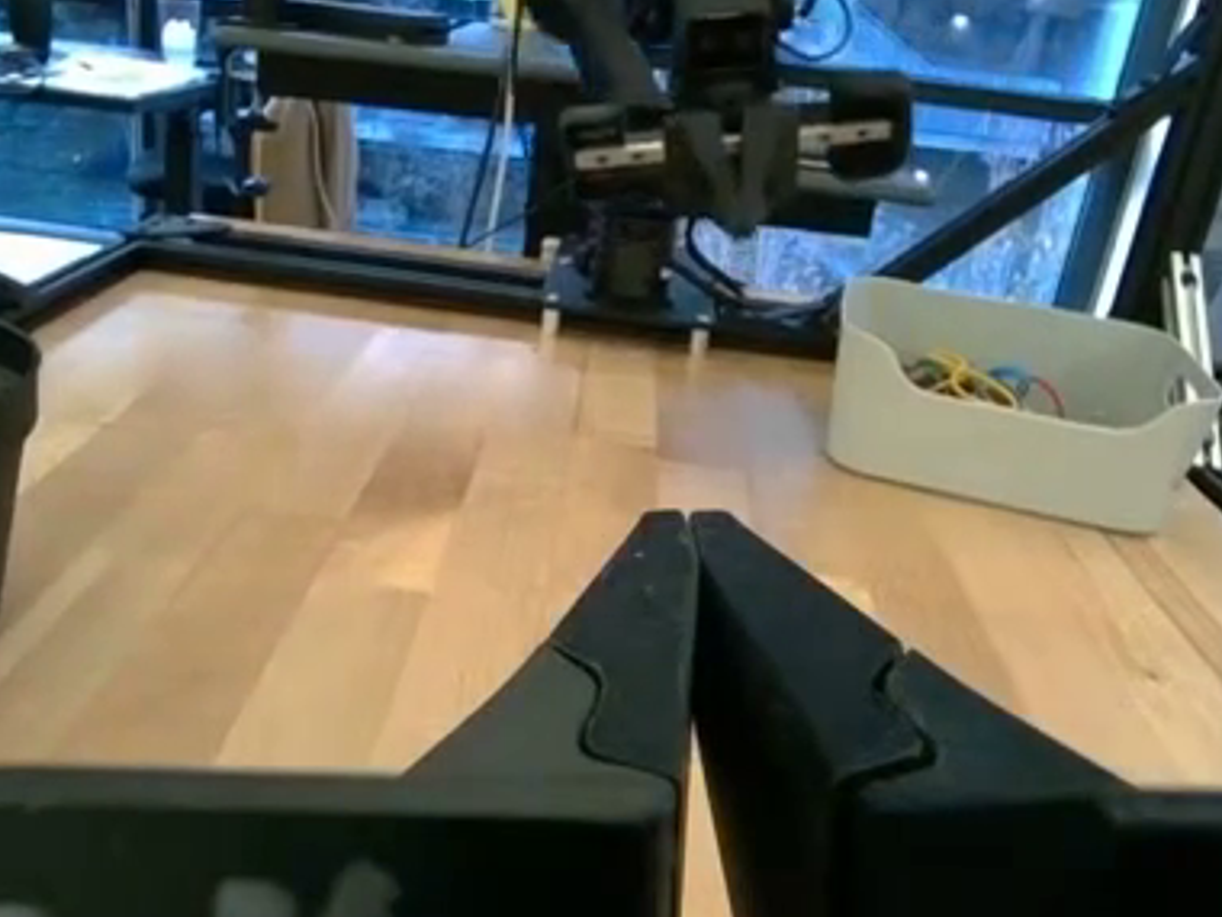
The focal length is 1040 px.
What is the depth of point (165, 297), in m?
0.715
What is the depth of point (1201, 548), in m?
0.545
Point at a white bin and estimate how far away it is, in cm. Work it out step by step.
Pixel: (1088, 468)
Edges: (836, 363), (1200, 444)
Apparent span = √((1200 − 836)² + (444 − 363)²) = 373 px
Real span ≈ 18.3 cm
Distance from the camera = focal length × real span ÷ apparent span = 1040 × 18.3 ÷ 373 = 51.0 cm
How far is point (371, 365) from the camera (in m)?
0.645
